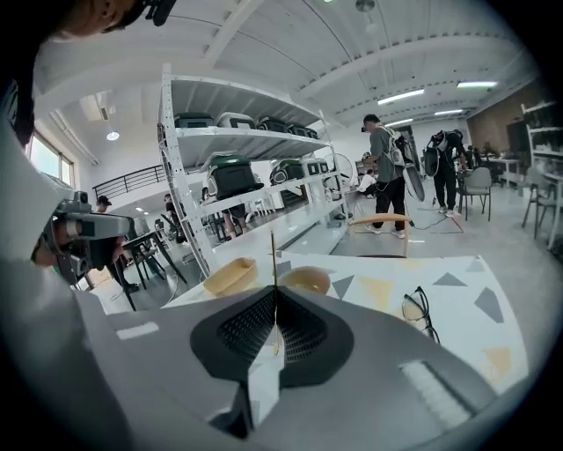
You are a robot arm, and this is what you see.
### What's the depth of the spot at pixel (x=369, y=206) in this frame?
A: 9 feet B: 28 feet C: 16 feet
A

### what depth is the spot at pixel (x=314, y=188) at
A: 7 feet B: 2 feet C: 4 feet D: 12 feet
A

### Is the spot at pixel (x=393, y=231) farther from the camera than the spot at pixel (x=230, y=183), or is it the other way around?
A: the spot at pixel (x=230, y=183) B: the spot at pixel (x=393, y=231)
B

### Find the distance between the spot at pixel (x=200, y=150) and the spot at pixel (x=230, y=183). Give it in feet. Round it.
1 foot

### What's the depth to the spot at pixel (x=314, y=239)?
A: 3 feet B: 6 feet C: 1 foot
B

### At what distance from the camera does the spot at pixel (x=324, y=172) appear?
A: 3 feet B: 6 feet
B

